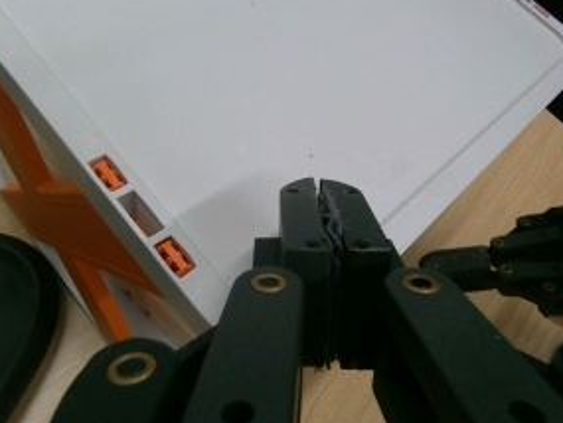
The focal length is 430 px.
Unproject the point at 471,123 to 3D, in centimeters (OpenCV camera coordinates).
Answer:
(6.9, -3.2, 15.7)

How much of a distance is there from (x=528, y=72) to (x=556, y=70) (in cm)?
1.8

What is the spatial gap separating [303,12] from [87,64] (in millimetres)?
81

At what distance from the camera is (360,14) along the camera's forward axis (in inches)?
6.69

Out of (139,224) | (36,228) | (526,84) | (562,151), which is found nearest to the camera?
(139,224)

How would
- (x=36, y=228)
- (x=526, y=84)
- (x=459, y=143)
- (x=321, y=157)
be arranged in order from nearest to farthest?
(x=321, y=157) → (x=459, y=143) → (x=526, y=84) → (x=36, y=228)

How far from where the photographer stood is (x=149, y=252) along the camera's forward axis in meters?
0.097

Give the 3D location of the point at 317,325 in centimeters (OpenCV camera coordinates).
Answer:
(0.7, 2.1, 8.0)

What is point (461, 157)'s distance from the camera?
0.475ft

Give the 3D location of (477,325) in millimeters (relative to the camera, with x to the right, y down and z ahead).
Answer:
(28, 16, 62)

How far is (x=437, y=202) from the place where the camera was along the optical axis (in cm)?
13.1

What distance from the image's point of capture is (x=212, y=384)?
0.052 meters

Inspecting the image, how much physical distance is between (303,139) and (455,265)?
0.580ft

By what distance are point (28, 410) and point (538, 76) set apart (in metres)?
0.289

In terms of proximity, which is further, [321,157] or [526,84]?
[526,84]

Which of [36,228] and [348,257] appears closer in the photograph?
[348,257]

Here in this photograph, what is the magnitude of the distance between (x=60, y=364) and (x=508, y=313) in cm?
31.8

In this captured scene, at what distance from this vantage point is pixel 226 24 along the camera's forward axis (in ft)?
0.470

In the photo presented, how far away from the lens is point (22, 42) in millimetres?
113

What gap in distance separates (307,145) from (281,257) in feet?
0.187

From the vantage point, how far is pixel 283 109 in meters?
0.133

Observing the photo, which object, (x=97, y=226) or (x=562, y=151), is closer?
(x=97, y=226)

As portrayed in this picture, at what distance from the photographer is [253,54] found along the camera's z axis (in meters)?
0.140
